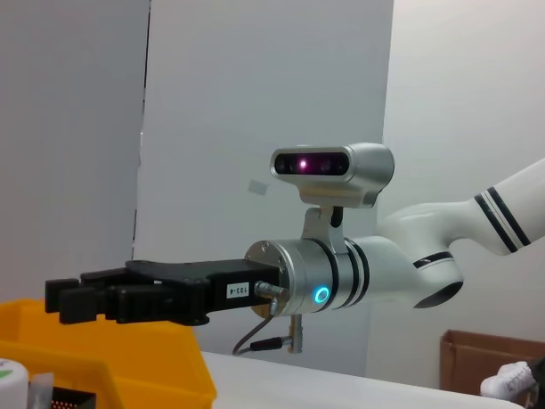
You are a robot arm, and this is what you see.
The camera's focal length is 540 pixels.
Question: Is the point at (434, 192) or is the point at (239, 139) the farther one from the camera?
[A] the point at (434, 192)
[B] the point at (239, 139)
Answer: A

Question: Looking at this photo, is the point at (540, 142) or the point at (276, 203) farther from where the picture was taken?
[A] the point at (276, 203)
[B] the point at (540, 142)
Answer: B

Question: How far is the point at (516, 75) from me, looking through this camera?
[A] 495 centimetres
[B] 1003 centimetres
[C] 244 centimetres
Answer: C

Question: Say whether the point at (459, 118) is located less than 100 centimetres from the camera that shot this.
[A] Yes
[B] No
Answer: B

Question: What's the z-distance of the point at (435, 319) from the camera?
[A] 107 centimetres
[B] 261 centimetres
[C] 167 centimetres
[D] 68 centimetres
Answer: B

Question: how far away is the point at (516, 75) from the point at (459, 118)
[A] 53 centimetres
[B] 31 centimetres
Answer: B

